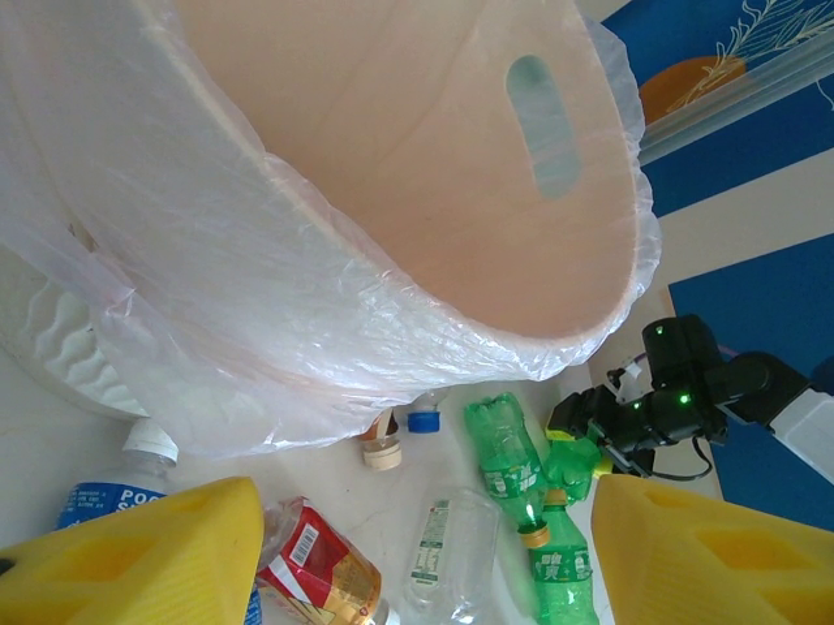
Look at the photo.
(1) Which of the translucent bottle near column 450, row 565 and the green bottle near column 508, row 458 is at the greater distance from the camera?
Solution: the green bottle
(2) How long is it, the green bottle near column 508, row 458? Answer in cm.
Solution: approx. 16.0 centimeters
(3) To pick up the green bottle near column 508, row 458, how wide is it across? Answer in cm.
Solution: approx. 6.0 centimeters
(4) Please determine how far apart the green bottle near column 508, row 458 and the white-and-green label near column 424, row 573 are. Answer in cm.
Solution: approx. 14.5 centimeters
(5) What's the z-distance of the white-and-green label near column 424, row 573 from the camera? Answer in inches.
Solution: approx. 17.1 inches
